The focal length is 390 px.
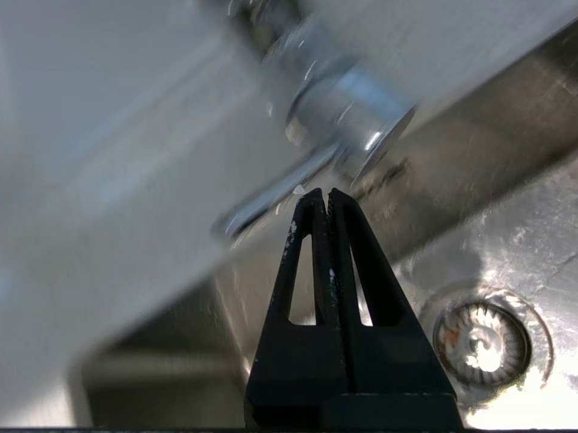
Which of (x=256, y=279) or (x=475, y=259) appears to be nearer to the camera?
(x=256, y=279)

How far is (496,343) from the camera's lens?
375 mm

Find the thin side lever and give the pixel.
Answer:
(274, 195)

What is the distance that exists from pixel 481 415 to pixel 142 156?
37.8 cm

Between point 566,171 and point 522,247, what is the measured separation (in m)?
0.09

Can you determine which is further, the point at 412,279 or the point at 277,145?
the point at 412,279

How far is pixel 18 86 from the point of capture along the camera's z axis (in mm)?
243

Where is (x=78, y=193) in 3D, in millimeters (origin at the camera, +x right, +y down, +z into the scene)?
(-166, -18, 311)

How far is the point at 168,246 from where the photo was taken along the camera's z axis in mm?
277

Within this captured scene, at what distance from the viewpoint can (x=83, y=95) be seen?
26.3 cm

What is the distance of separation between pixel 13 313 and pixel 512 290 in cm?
43.7

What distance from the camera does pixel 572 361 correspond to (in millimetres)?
348

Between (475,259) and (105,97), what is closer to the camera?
(105,97)

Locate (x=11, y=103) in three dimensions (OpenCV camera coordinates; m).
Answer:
(-0.176, -0.071, 0.249)

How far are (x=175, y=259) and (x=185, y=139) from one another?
91 mm

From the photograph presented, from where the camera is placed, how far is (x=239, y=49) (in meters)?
0.27

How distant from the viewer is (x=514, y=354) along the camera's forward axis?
367mm

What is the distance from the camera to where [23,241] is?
1.036ft
